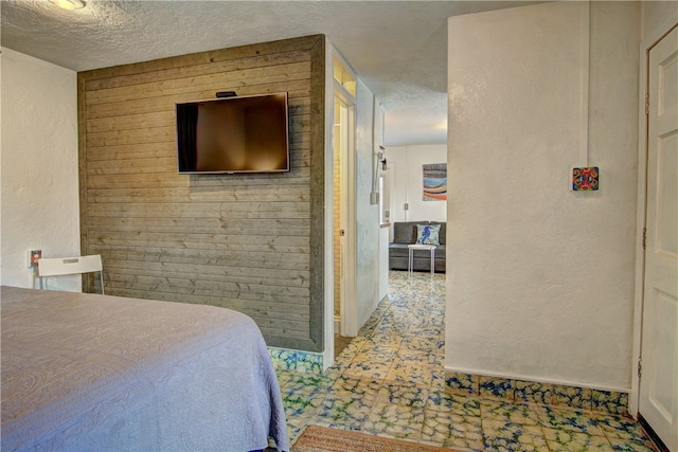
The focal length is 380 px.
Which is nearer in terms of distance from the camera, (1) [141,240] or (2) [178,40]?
(2) [178,40]

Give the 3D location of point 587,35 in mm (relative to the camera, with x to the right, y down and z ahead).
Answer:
(1399, -1074, 2135)

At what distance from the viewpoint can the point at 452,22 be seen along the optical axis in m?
2.35

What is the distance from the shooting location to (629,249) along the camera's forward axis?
7.00ft

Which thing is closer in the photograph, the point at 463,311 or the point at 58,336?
the point at 58,336

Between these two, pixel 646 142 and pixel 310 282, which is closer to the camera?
pixel 646 142

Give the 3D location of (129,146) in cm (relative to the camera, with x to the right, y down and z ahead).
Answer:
(-174, -66, 316)

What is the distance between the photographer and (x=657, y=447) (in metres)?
1.86

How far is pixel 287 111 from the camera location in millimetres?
2611

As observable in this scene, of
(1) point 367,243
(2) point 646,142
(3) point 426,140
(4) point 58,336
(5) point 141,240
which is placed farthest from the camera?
(3) point 426,140

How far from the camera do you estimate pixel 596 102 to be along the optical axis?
7.05 feet

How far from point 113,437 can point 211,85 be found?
2.52 metres

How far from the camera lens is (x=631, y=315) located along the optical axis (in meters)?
2.15

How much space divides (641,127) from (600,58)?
45 centimetres

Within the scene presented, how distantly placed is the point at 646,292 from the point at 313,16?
97.4 inches

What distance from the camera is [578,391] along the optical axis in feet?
7.34

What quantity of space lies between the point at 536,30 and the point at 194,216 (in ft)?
8.72

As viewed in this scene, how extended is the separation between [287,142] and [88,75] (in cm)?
204

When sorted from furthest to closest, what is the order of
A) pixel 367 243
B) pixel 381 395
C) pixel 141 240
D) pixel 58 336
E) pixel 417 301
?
1. pixel 417 301
2. pixel 367 243
3. pixel 141 240
4. pixel 381 395
5. pixel 58 336

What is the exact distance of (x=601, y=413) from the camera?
2.20 m

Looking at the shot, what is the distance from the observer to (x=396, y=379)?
2680 millimetres

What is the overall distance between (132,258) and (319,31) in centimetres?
236

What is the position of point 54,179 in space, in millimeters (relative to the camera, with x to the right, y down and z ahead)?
(-2356, -386, 3139)
